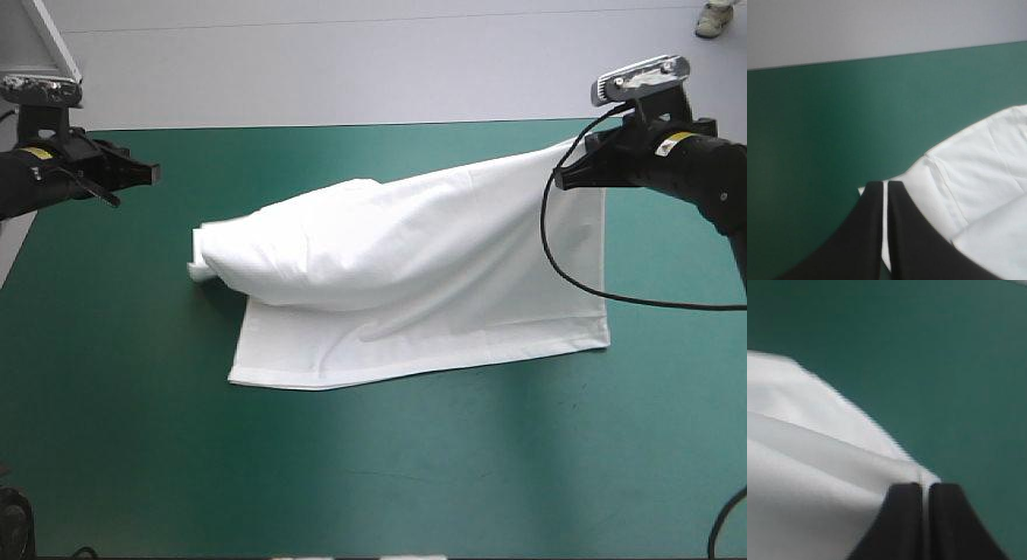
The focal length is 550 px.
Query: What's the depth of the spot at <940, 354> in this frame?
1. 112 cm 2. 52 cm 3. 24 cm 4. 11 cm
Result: 2
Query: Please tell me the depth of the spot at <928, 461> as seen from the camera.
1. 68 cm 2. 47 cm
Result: 2
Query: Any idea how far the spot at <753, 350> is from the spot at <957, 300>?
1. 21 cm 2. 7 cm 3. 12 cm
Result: 1
